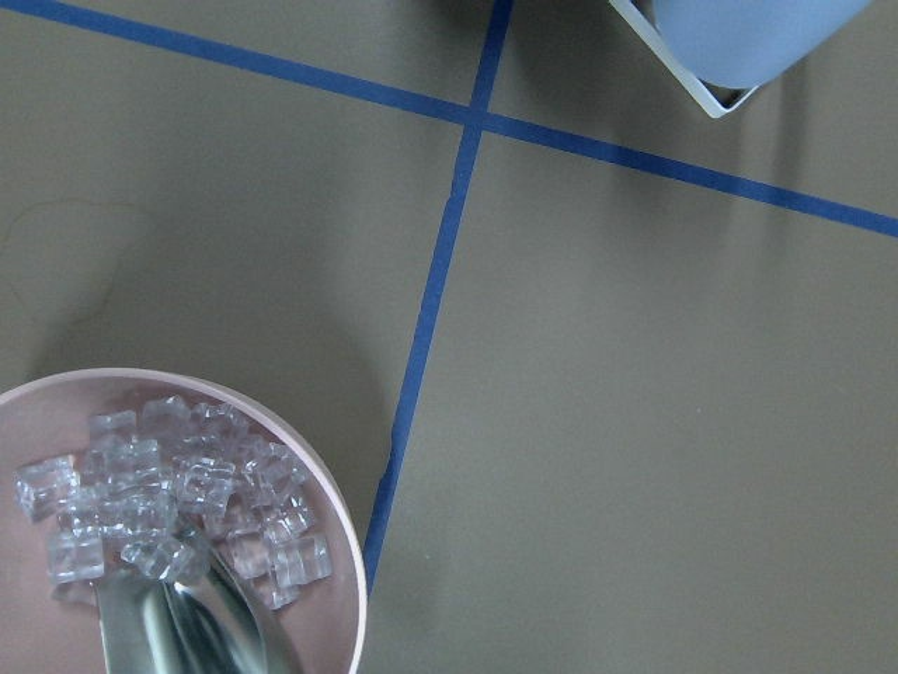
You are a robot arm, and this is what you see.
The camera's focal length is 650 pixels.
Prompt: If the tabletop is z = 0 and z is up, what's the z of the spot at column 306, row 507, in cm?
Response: about 2.3 centimeters

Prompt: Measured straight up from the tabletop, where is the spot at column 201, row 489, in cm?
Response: about 2.9 centimeters

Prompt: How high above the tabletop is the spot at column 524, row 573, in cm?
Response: about 0.0 centimeters

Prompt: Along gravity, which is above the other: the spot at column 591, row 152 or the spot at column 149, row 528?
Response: the spot at column 149, row 528

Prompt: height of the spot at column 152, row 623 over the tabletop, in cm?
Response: about 5.4 centimeters

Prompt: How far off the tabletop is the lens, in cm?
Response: about 36.5 centimeters

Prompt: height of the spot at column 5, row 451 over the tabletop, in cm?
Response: about 4.6 centimeters

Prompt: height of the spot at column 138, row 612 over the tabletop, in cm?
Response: about 5.1 centimeters

